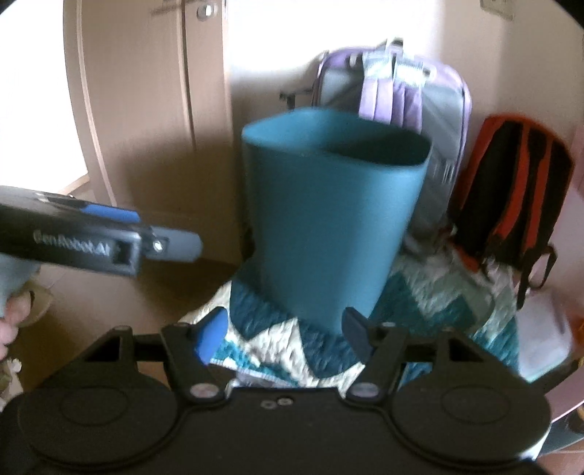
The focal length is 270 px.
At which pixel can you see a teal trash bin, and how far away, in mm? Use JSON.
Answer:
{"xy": [329, 219], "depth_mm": 282}

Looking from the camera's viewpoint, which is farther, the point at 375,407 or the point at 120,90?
the point at 120,90

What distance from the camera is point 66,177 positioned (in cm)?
217.0

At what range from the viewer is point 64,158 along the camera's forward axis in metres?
2.050

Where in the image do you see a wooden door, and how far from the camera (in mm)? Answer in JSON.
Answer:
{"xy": [145, 90], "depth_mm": 711}

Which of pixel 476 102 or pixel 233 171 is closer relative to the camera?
pixel 476 102

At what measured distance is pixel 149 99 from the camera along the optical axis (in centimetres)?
73.0

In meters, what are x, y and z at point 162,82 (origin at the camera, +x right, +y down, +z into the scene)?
(-0.376, -0.514, 0.683)

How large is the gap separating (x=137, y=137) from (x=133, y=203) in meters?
0.327

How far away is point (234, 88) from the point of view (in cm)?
74.8

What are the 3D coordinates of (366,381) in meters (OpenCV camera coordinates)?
(0.021, 0.033, 0.060)

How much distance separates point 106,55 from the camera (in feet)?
2.083

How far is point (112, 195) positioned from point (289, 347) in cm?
108.9

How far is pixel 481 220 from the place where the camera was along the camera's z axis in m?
0.494

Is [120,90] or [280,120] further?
[120,90]

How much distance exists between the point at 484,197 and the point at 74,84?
142.1 centimetres

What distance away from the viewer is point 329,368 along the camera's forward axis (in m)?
0.392

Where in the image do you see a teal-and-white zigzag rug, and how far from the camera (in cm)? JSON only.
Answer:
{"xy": [277, 346], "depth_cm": 42.4}

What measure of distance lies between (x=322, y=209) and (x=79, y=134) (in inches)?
46.64

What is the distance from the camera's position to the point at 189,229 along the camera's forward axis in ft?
3.445
